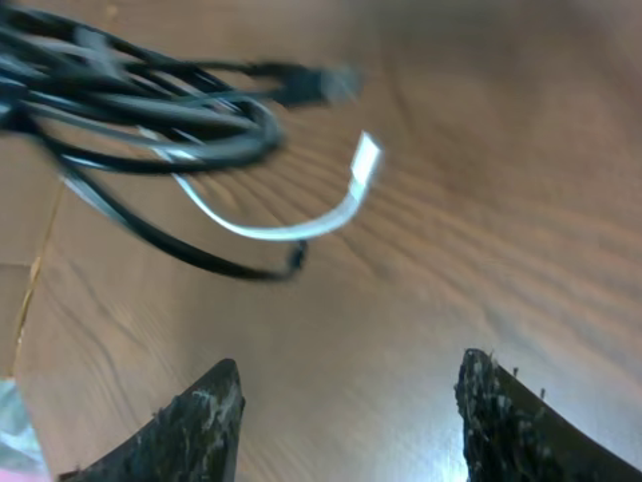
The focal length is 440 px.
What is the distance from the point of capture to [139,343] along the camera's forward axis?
489 mm

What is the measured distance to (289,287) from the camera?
1.107ft

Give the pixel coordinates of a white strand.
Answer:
[305,230]

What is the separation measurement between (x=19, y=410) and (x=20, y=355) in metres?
0.148

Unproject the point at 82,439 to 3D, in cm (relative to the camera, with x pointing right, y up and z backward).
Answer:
(-29.8, -24.9, -55.4)

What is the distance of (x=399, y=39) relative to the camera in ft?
0.979

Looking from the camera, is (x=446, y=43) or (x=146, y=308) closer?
(x=446, y=43)

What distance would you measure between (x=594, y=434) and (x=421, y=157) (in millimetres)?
173

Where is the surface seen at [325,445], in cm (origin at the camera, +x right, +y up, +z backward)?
(0.4, -13.7, -29.1)

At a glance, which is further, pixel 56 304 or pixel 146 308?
pixel 56 304

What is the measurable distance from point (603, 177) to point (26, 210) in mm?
835

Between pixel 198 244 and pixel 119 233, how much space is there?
0.193 meters

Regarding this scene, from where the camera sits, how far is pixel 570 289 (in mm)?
203

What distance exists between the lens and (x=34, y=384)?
704mm

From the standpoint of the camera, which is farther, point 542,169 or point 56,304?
point 56,304

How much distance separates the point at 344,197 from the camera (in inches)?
12.29

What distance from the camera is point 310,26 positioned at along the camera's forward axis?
1.202 ft

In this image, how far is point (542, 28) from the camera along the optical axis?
0.231 m
